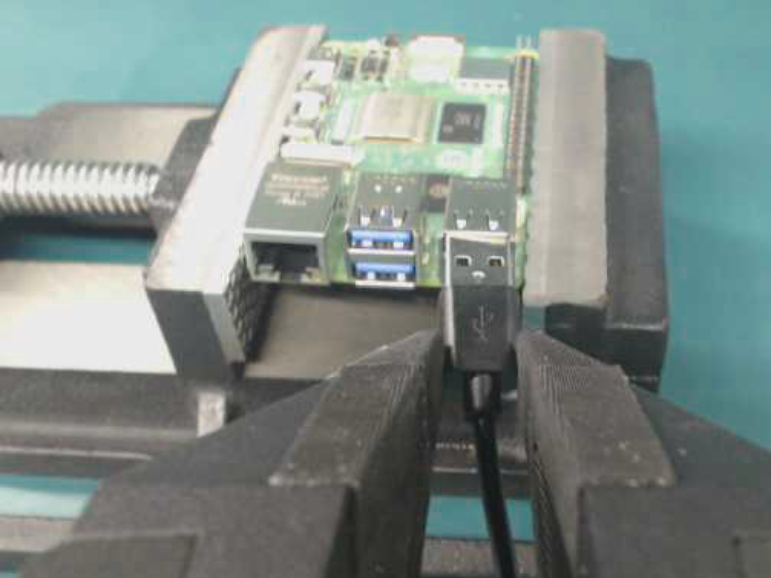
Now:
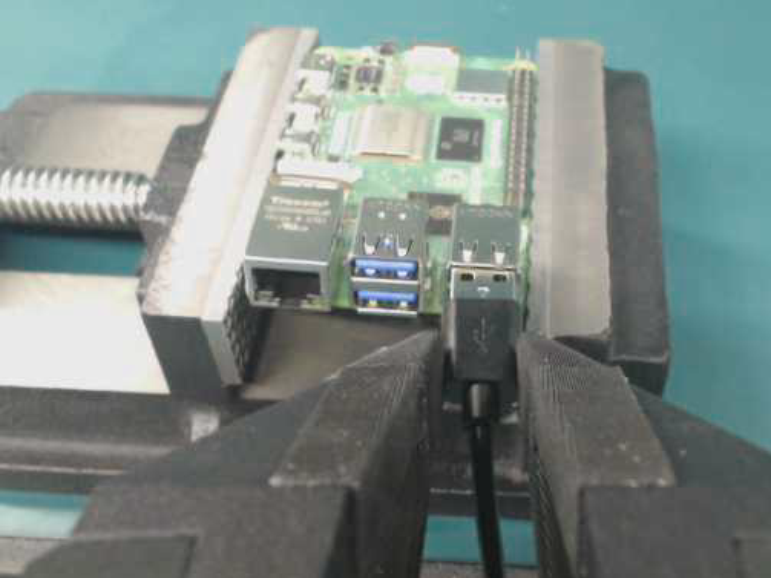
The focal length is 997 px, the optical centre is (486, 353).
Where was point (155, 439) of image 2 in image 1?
[164, 420]
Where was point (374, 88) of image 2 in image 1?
[379, 77]
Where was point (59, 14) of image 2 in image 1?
[83, 30]
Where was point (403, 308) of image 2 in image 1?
[401, 281]
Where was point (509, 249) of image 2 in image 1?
[503, 217]
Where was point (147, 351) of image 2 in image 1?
[154, 329]
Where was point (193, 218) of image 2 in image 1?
[198, 200]
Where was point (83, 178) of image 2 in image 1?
[97, 170]
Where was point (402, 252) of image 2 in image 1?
[397, 222]
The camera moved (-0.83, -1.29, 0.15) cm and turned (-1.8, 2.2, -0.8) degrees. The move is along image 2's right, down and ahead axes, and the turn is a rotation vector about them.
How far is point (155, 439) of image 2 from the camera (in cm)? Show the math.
Match in image 1: (164, 420)
Lens distortion: small
Corrected for the turn = (164, 420) rotated by (1.8, -2.2, 0.8) degrees = (121, 384)
Disparity in y = 384 − 439 = -55 px
Pixels from centre = 384 − 353 = 31 px
Depth = (focal length × move down − pixels from centre × move ahead) / disparity = (997 × (-1.29) − 31 × 0.15) / (-55) = (-1286.13 − 4.65) / (-55) = -1290.78 / (-55) = 23.5 cm
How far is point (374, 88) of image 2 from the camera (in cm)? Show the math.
Match in image 1: (379, 77)
Lens distortion: small
Corrected for the turn = (379, 77) rotated by (1.8, -2.2, 0.8) degrees = (343, 40)
Disparity in y = 40 − 88 = -48 px
Pixels from centre = 40 − 353 = -313 px
Depth = (focal length × move down − pixels from centre × move ahead) / disparity = (997 × (-1.29) − (-313) × 0.15) / (-48) = (-1286.13 − (-46.95)) / (-48) = -1239.18 / (-48) = 25.8 cm
